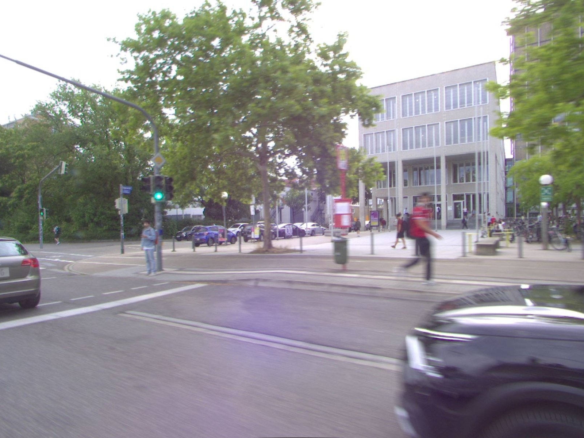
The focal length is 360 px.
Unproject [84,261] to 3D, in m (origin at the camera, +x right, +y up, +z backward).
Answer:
(-9.83, -1.92, -17.10)

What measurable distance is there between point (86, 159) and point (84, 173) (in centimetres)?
542

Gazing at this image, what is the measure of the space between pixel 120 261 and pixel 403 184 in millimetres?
39443

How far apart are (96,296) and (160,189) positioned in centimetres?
491

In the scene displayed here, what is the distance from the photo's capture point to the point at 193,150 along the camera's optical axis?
16.7 metres

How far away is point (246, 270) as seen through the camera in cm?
1102

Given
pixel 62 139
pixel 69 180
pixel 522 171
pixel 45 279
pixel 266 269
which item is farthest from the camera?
pixel 69 180

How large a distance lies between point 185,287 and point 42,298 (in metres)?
3.05

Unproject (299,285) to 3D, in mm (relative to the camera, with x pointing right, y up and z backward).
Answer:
(170, -1478, -8262)

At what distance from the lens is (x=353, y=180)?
1863cm

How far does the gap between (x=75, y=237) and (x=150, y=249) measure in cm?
2824

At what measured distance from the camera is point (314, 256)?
43.6 feet

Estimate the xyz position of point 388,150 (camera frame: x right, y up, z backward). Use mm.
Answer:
(11704, 7915, -43338)

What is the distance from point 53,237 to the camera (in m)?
34.5

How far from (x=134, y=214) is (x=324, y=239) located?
20568 mm

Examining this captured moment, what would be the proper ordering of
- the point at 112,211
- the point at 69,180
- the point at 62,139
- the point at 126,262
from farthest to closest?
the point at 69,180 > the point at 112,211 > the point at 62,139 > the point at 126,262

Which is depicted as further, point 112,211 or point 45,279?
point 112,211

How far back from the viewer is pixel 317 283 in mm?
8054

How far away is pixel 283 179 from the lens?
18.8 meters

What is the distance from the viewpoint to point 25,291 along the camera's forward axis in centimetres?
639

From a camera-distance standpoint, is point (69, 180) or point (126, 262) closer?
point (126, 262)

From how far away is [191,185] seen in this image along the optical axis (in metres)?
17.7

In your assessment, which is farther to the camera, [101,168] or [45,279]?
[101,168]
